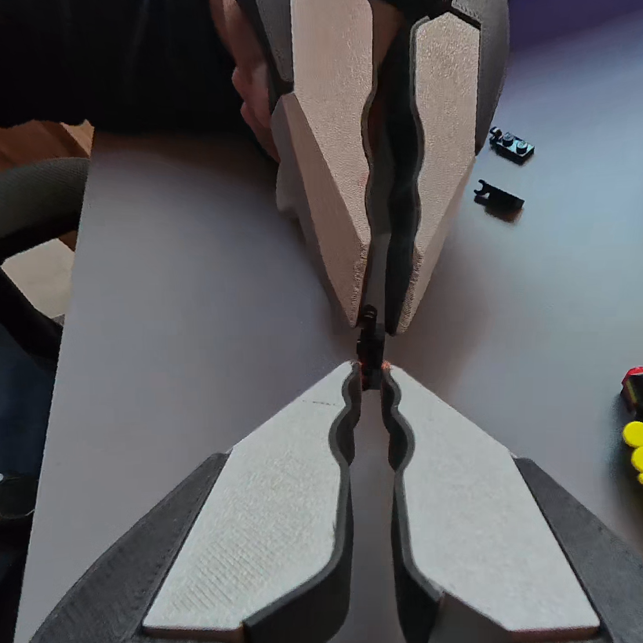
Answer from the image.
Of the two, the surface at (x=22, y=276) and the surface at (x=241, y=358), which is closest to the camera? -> The surface at (x=241, y=358) is closest.
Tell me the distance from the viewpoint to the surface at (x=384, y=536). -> Approximately 14.6 centimetres.
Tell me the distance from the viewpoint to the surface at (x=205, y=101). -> Roughly 29.1 centimetres from the viewpoint.
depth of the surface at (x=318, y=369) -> The depth is 19.4 centimetres.
